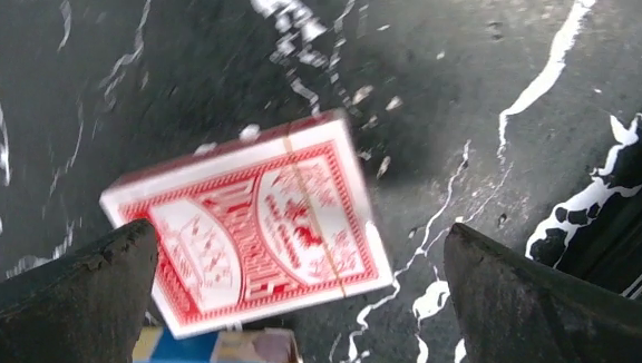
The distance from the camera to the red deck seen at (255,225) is 0.17 metres.
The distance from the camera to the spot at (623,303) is 0.09 metres.
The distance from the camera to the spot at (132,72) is 0.17 metres.
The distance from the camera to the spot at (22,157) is 0.18 metres.
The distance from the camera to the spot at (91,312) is 0.10 metres.
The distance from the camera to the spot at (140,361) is 0.20 metres.
